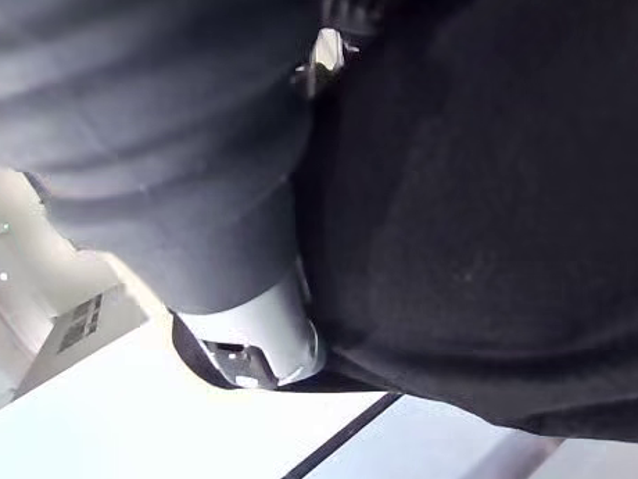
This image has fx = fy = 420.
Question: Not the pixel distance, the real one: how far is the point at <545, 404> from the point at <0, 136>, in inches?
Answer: 4.0

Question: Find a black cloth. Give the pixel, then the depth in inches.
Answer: <519, 182>, 2.7 in

